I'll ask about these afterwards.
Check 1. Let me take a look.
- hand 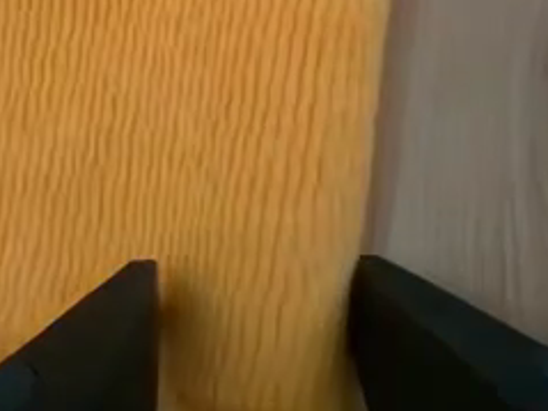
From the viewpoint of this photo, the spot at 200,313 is 4 in away.
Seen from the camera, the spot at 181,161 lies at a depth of 4 in.
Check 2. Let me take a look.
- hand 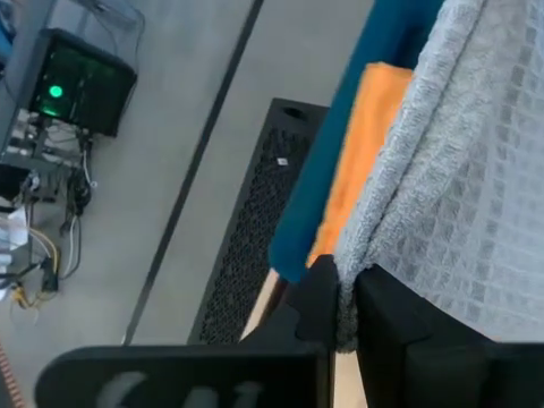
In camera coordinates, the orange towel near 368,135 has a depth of 11 in.
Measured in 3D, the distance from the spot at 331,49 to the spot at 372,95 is 50 in.
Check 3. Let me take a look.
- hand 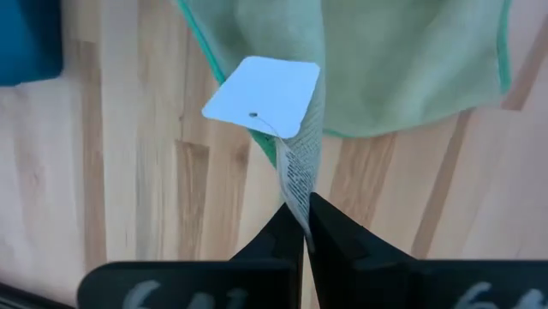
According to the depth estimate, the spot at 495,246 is 10 in from the camera.
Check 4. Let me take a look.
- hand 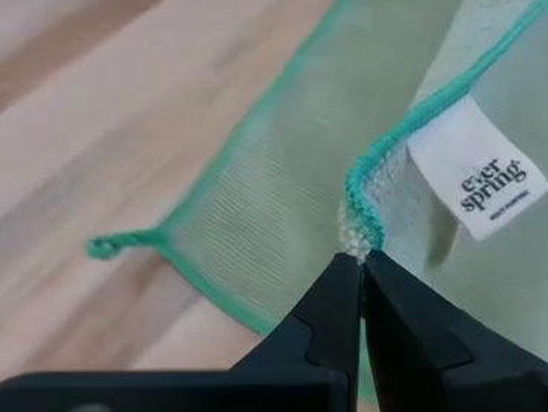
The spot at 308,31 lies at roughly 10 in from the camera.
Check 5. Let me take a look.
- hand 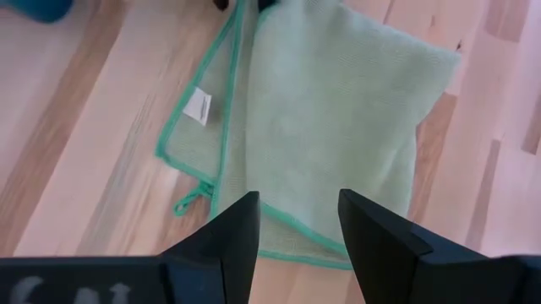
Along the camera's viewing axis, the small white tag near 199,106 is 9 in out.
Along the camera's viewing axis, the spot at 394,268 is 3 in out.
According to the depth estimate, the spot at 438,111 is 10 in from the camera.
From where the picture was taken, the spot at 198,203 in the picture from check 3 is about 12 in away.
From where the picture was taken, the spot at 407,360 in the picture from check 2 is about 2 in away.
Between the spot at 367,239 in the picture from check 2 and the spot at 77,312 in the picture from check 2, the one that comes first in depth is the spot at 367,239 in the picture from check 2.
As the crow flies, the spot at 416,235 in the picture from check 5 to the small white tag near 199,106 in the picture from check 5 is 8 in.
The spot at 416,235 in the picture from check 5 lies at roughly 3 in from the camera.
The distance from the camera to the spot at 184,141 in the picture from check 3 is 12 in.
